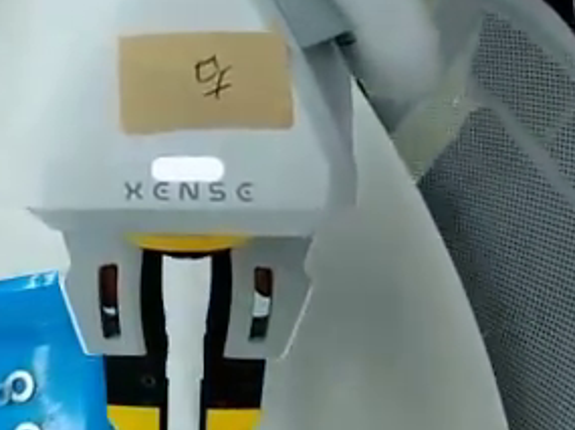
> Identify whichever of the point at x=515, y=279 and the point at x=442, y=428 lies farther from the camera. Answer in JSON.
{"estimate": "point at x=515, y=279"}
> Work out how far the point at x=390, y=404 is from the camera's viewpoint. [meters] Answer in JSON.
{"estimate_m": 0.232}
> From the camera's point of view, is the point at x=208, y=372 or the point at x=190, y=372 farther away? Answer in JSON.
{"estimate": "point at x=190, y=372"}
> Distance of the point at x=337, y=380 relative to the point at x=208, y=372 in meters? Answer in JSON.
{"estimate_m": 0.116}
> How far does the point at x=442, y=428 sit from the point at x=190, y=372 in meters? Answer in JSON.
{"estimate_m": 0.159}
> From this vantage point, how far off is the point at x=309, y=57 in meters? Answer in JSON.
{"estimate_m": 0.072}
> Estimate the camera's range to the point at x=337, y=380. [meters] Answer in JSON.
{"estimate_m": 0.236}
